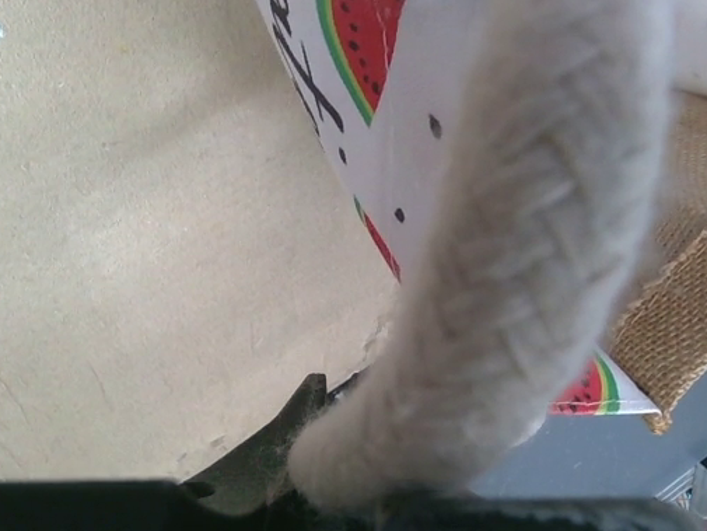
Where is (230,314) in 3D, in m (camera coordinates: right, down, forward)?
(-0.059, 0.024, 0.261)

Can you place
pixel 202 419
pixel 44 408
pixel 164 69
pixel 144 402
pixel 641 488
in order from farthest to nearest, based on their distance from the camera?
pixel 641 488 > pixel 202 419 > pixel 144 402 > pixel 44 408 > pixel 164 69

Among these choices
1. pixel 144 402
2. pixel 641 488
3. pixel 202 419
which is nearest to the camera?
pixel 144 402

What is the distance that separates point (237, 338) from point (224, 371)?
0.069ft

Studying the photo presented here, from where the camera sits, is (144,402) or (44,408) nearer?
(44,408)

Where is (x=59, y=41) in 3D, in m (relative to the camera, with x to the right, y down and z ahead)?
(-0.093, -0.071, 0.178)

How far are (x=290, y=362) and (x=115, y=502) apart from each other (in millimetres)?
265

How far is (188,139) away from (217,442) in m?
0.173

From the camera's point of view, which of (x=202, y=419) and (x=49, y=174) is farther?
(x=202, y=419)

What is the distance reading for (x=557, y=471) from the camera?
1.725ft

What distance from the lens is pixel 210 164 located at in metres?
0.220

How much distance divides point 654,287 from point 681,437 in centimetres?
59.7

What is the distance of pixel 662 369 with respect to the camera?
160 millimetres

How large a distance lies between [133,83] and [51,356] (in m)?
0.120

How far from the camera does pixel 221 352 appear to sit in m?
0.270

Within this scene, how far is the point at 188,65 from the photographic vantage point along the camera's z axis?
198 mm

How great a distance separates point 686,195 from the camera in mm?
181

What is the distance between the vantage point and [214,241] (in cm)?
23.8

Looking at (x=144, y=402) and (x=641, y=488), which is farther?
(x=641, y=488)

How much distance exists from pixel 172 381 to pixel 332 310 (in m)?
0.087

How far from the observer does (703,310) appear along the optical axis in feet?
0.518

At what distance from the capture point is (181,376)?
26.7 centimetres

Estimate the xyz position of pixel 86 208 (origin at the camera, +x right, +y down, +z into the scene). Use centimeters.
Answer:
(-10.0, -2.1, 20.7)
